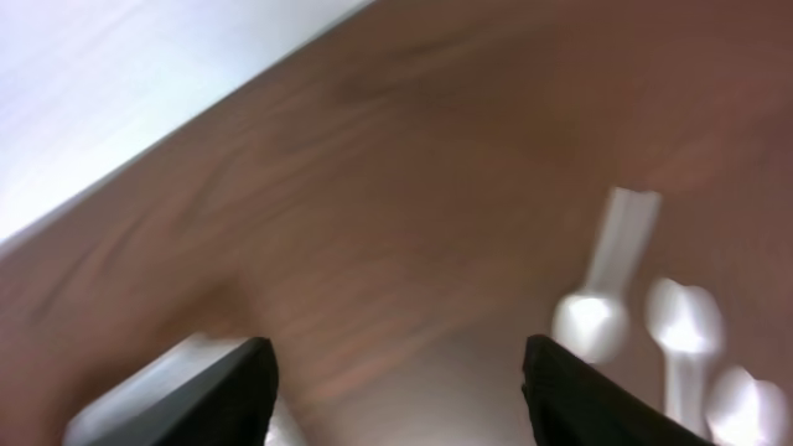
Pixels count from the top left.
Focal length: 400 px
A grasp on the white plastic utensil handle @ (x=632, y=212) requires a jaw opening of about 3.8 cm.
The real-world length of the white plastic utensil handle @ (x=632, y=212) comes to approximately 9.9 cm.
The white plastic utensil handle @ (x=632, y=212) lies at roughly 37.4 cm from the camera.
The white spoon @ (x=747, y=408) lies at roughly 33.4 cm from the camera.
